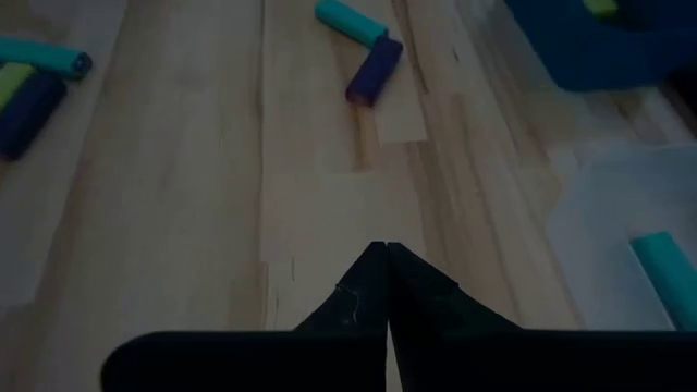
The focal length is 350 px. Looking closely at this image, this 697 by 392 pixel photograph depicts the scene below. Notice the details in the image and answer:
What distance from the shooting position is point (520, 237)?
24.8 cm

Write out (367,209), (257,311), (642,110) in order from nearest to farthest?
(257,311), (367,209), (642,110)

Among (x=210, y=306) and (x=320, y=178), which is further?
(x=320, y=178)

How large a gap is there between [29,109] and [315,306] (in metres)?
0.266

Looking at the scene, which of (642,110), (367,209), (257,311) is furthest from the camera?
(642,110)

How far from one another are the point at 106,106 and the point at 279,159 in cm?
15.5

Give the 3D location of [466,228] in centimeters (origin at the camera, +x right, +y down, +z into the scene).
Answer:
(8.1, 2.1, 25.0)

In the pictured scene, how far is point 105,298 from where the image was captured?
0.215m

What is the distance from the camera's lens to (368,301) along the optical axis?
67 millimetres

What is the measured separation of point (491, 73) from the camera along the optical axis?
329 mm

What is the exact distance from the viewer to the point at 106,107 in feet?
0.945

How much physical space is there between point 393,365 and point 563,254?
0.464 ft

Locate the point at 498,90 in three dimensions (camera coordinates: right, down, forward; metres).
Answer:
(0.132, -0.097, 0.318)

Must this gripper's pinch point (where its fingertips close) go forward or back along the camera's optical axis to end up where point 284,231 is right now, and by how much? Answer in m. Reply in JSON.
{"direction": "forward", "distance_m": 0.134}

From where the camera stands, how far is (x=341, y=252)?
23.7 cm

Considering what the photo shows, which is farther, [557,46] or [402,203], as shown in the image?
[557,46]

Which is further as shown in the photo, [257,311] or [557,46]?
[557,46]

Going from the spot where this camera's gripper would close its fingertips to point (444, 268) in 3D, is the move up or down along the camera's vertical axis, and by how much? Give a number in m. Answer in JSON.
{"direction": "down", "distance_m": 0.029}

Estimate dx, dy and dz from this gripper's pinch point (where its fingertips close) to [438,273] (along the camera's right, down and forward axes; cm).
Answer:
(0.9, -0.1, -2.7)

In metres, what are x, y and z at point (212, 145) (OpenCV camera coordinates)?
(-0.109, -0.041, 0.275)

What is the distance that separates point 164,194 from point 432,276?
231 millimetres

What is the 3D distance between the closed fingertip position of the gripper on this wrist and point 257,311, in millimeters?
137

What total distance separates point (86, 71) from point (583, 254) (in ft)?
1.395

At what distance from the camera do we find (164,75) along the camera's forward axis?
0.308 metres

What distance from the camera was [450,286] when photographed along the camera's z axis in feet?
0.243

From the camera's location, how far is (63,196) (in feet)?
0.811

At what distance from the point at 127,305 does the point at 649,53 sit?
432mm
